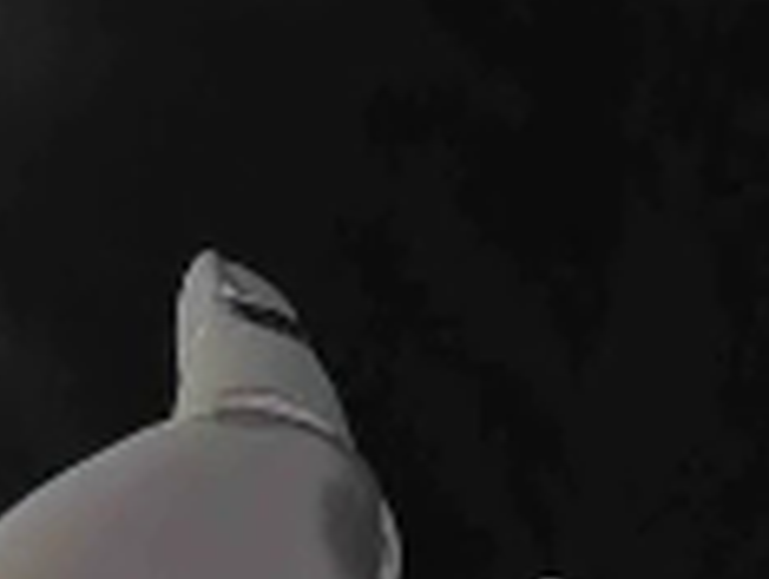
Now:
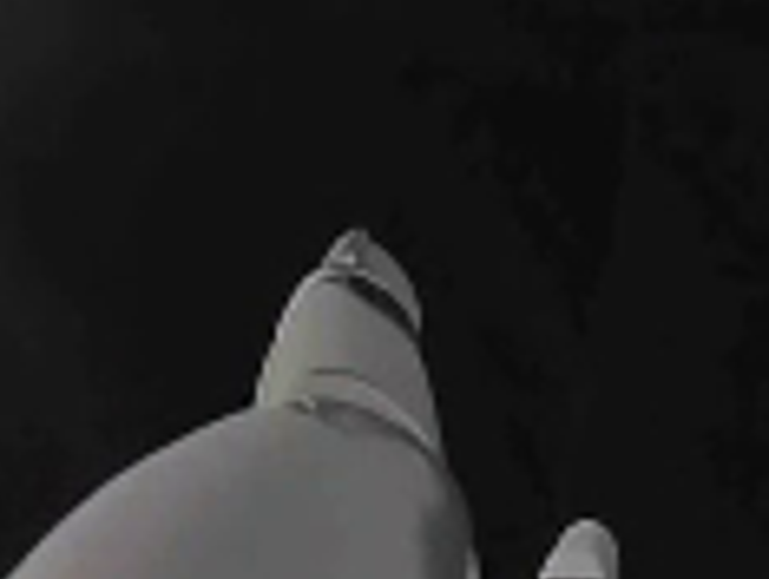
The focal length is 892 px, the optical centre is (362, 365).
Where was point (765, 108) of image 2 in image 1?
[765, 145]
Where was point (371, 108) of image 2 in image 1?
[362, 150]
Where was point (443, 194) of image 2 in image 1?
[437, 239]
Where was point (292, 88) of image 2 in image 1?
[281, 130]
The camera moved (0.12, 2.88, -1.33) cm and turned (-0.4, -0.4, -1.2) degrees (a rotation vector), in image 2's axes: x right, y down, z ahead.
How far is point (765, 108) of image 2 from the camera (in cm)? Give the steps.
Same point in image 1: (765, 145)
Lens distortion: too large to triangulate
Depth by eye ≈ 65.0 cm
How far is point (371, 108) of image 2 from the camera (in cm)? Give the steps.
Same point in image 1: (362, 150)
Lens distortion: too large to triangulate
Depth by eye ≈ 80.3 cm
